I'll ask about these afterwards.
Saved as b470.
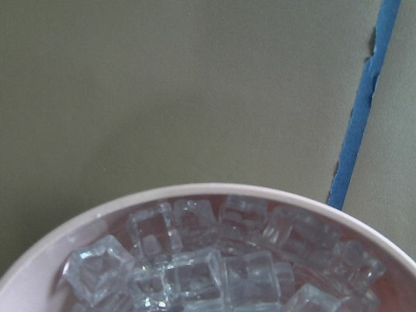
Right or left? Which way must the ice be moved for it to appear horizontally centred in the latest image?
right

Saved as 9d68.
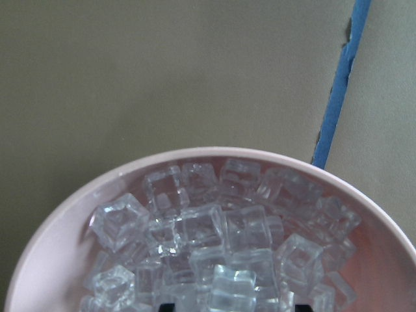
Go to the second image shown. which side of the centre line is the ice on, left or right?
left

